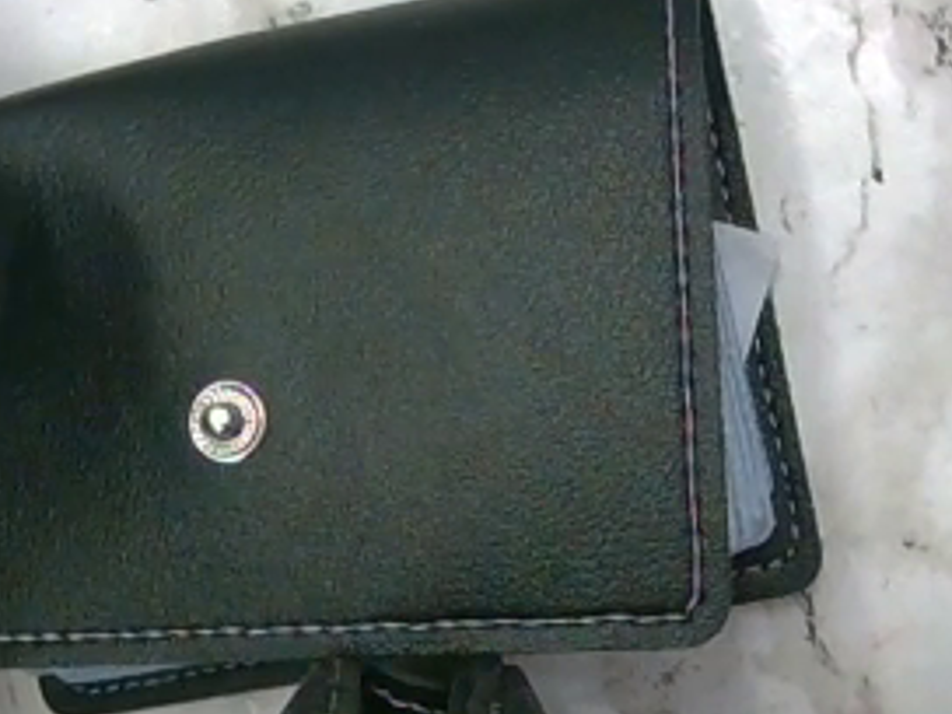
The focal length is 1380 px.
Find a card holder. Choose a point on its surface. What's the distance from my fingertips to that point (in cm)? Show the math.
Where the fingertips would meet: pixel (433, 697), depth ≈ 14.9 cm
Card holder: pixel (400, 236), depth ≈ 14.5 cm
Ahead = object depth − fingertip depth = 14.5 − 14.9 = -0.4 cm
Right of the fingertips ≈ -0.3 cm
Down from the fingertips ≈ -4.9 cm
Distance = √(ahead² + right² + down²) = √((-0.4)² + (-0.3)² + (-4.9)²) = 4.9 cm
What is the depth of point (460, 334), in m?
0.144
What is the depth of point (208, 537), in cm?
14.8
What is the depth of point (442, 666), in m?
0.151
